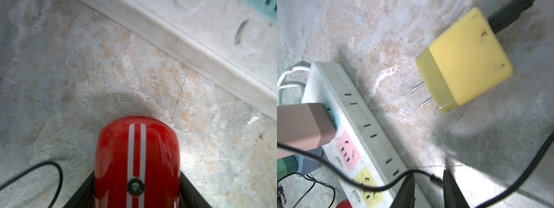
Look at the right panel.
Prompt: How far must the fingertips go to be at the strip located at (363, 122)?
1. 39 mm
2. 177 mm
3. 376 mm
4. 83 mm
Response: 4. 83 mm

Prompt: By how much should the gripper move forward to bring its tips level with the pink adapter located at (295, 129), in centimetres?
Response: 2.6 cm

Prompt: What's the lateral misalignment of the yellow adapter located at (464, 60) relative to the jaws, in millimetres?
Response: 20 mm right

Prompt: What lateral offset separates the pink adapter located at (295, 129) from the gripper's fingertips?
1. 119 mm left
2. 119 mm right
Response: 1. 119 mm left

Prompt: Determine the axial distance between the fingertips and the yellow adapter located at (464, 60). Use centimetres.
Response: 0.7 cm

